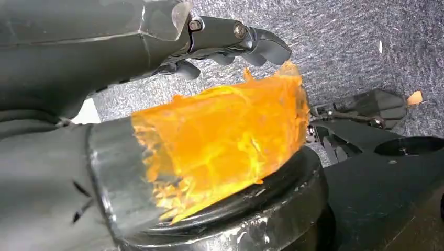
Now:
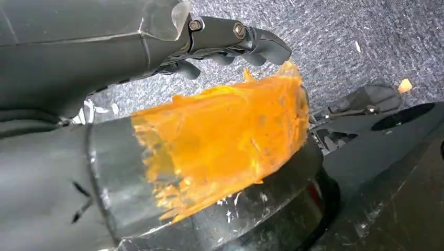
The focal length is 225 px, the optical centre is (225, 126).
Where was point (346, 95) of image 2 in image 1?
[355, 95]
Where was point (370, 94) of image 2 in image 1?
[379, 100]
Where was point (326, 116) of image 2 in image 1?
[330, 112]
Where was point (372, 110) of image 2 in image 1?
[377, 122]
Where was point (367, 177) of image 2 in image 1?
[365, 218]
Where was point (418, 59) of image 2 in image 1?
[438, 73]
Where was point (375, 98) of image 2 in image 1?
[383, 104]
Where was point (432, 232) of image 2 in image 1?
out of view
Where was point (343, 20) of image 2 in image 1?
[374, 14]
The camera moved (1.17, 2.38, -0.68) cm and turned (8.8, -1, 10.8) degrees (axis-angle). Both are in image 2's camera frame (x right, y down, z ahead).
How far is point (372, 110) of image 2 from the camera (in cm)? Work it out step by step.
In image 1: (377, 122)
Lens distortion: small
With the camera's turn undone = (377, 122) rotated by (-8.8, 1, -10.8) degrees = (382, 127)
Parallax in y = 127 − 110 = 17 px
Pixels from centre = 127 − 126 = 1 px
Depth = (focal length × move down − pixels from centre × move ahead) / parallax = (225 × 2.38 − 1 × (-0.68)) / 17 = (535.5 − (-0.68)) / 17 = 536.18 / 17 = 31.5 cm
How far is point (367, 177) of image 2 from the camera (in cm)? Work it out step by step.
In image 1: (365, 218)
Lens distortion: small
With the camera's turn undone = (365, 218) rotated by (-8.8, 1, -10.8) degrees = (400, 231)
Parallax in y = 231 − 177 = 54 px
Pixels from centre = 231 − 126 = 105 px
Depth = (focal length × move down − pixels from centre × move ahead) / parallax = (225 × 2.38 − 105 × (-0.68)) / 54 = (535.5 − (-71.4)) / 54 = 606.9 / 54 = 11.2 cm
